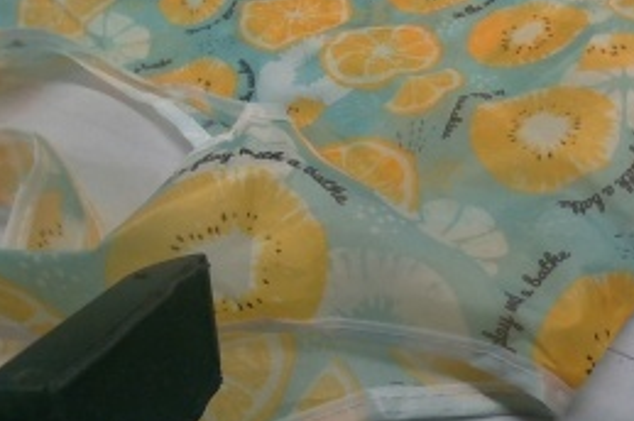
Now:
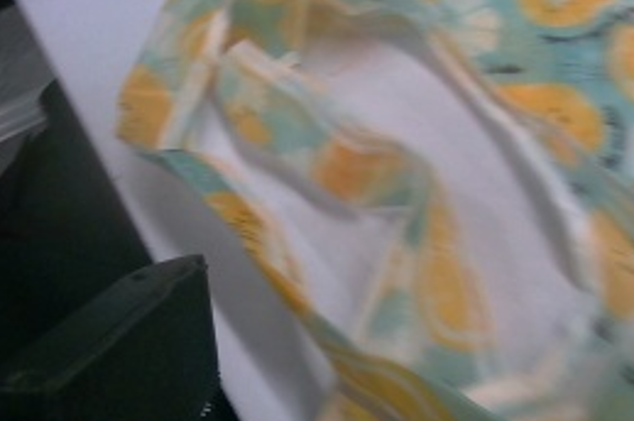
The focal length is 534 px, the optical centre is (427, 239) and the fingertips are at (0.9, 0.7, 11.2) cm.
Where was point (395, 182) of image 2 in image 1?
[30, 165]
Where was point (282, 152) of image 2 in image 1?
out of view
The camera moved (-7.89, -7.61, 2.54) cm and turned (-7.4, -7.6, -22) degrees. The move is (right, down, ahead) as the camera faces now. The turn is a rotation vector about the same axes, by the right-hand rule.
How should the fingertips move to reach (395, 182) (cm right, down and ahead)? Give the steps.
Match in image 1: (30, 165)
Lens distortion: small
Corrected for the turn = (30, 165) rotated by (7.4, 7.6, 22) degrees = (181, -23)
Shift in x = 181 - 395 = -214 px
Pixels from centre = 181 - 427 = -246 px
Depth = (focal length * move right - pixels from centre * move ahead) / shift = (534 * (-7.89) - (-246) * 2.54) / (-214) = (-4213.26 - (-624.84)) / (-214) = -3588.42 / (-214) = 16.8 cm
Right of the camera = (x - centre x) * depth / focal length = (395 - 427) * 16.8 / 534 = -1.0 cm
Down from the camera = (y - centre y) * depth / focal length = (182 - 239) * 16.8 / 534 = -1.8 cm
Offset = (right, down, depth) - fingertips = (-1.0, -1.8, 16.8) - (0.9, 0.7, 11.2) = (-1.9, -2.5, 5.6) cm
Would closing now pinch that exact spot? no
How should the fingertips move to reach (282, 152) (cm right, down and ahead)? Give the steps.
Match in image 1: out of view, so can't triangulate
Estimated depth: about 18.0 cm
Right of the camera = (x - centre x) * depth / focal length = (282 - 427) * 18.0 / 534 = -4.9 cm
Down from the camera = (y - centre y) * depth / focal length = (152 - 239) * 18.0 / 534 = -2.9 cm
Offset = (right, down, depth) - fingertips = (-4.9, -2.9, 18.0) - (0.9, 0.7, 11.2) = (-5.8, -3.6, 6.8) cm
Would closing now pinch that exact spot? no
